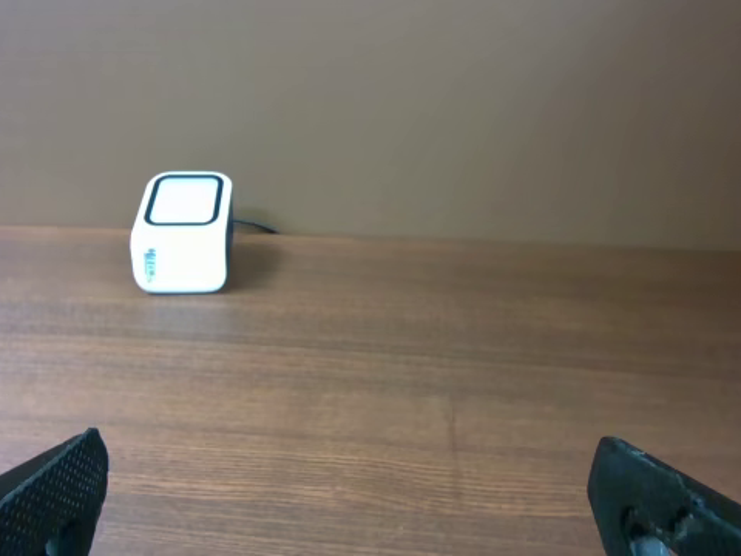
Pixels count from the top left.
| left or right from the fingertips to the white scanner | left |
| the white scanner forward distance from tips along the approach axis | 39 centimeters |
